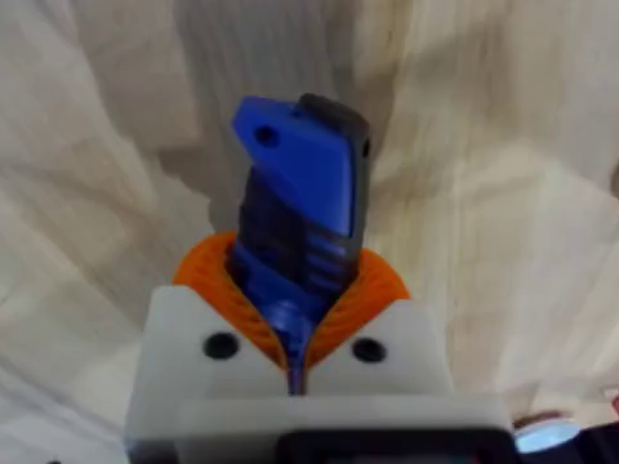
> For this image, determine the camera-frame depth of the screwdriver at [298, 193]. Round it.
6 inches
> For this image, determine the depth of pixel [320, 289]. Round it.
7 inches
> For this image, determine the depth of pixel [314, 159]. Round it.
6 inches
